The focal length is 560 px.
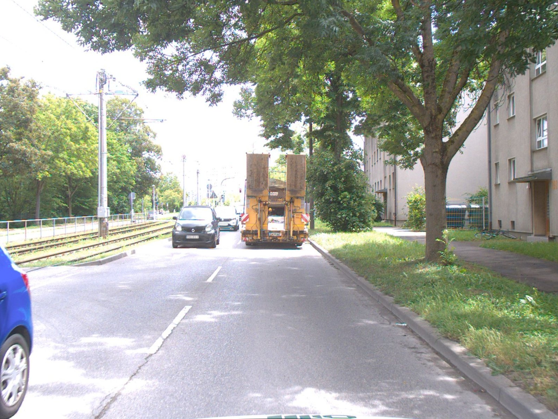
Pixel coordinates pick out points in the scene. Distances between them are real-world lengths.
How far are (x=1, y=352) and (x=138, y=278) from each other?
8.53m

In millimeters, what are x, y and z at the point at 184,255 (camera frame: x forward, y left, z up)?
(18131, 3029, -1398)

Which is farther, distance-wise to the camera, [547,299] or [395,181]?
[395,181]

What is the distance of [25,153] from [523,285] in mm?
40094

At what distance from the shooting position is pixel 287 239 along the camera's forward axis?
20909 mm

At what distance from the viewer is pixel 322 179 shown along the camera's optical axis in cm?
2985

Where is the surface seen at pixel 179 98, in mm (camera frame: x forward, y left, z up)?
(14757, 2601, 2756)

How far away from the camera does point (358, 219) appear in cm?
2945

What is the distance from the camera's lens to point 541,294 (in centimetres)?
761

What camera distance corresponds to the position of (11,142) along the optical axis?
137ft

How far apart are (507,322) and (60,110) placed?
5312 cm

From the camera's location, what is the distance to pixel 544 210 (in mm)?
22710

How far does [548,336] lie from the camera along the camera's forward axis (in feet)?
18.3

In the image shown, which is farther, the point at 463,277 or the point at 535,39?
the point at 463,277

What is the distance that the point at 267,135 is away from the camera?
95.5 ft

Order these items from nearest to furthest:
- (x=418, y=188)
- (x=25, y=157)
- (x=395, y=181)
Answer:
(x=418, y=188) < (x=395, y=181) < (x=25, y=157)

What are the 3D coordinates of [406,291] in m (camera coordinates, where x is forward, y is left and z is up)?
(8.89, -2.02, -1.24)

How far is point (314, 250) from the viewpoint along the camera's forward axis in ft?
67.5

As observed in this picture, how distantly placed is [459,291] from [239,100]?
11.0m

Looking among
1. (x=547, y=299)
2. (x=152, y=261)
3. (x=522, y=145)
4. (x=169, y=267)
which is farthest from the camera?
(x=522, y=145)

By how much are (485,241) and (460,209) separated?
11002 mm

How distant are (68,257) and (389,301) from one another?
12109 mm

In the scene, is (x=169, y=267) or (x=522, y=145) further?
(x=522, y=145)
